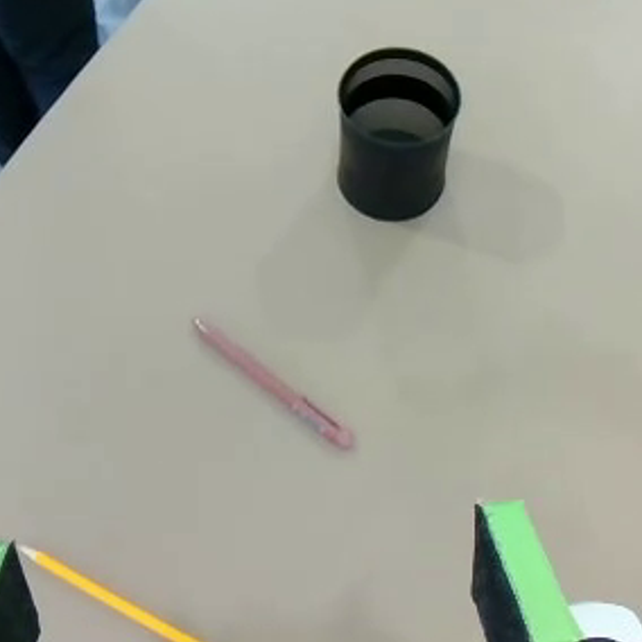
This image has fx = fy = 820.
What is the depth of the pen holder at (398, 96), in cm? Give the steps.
Actual size ≈ 12.5 cm
Opposite edges: (398, 48), (398, 220)
Size in the image = 220 - 48 = 172 px
Distance = focal length · actual size / size in the image = 820 · 12.5 / 172 = 59.6 cm
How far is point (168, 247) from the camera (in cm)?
61.3
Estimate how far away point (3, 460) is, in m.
0.561
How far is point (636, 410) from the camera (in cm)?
52.4
